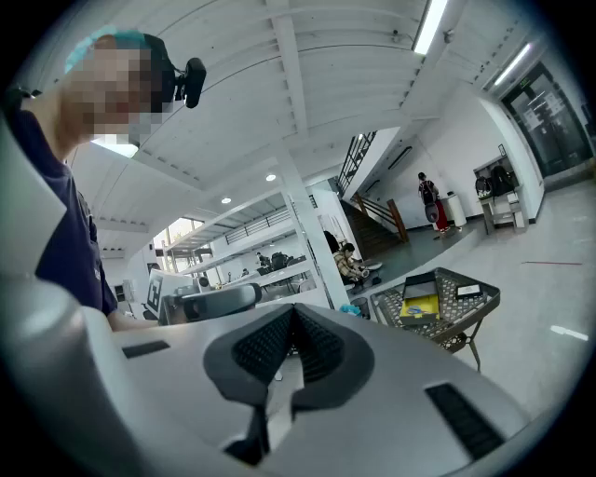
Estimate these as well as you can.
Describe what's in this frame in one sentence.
A fisheye view over a gripper's dark textured jaws shows a person with a blurred face and head-mounted gear on the left, in a white indoor space with a staircase, tables and a few people in the background.
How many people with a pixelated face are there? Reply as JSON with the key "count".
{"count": 1}
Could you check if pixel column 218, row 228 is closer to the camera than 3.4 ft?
no
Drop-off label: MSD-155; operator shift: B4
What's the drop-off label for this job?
MSD-155
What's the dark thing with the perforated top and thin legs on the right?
a table
